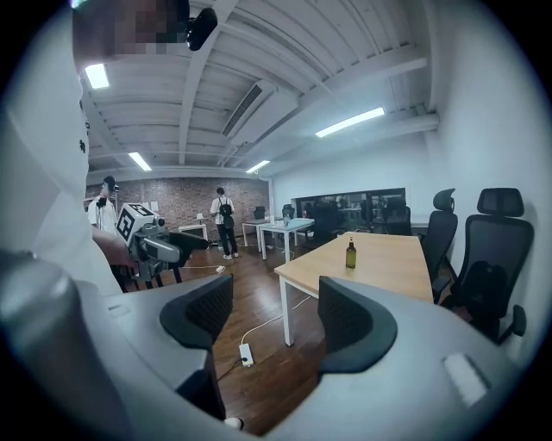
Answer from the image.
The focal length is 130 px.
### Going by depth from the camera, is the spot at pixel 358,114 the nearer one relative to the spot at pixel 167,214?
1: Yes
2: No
1

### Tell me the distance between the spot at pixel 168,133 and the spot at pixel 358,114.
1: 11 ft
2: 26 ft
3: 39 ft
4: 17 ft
1

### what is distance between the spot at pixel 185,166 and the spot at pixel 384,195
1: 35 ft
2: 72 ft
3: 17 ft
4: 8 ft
3

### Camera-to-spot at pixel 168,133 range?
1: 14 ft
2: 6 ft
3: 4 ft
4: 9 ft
2

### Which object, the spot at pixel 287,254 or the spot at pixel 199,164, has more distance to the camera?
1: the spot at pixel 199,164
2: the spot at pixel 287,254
1

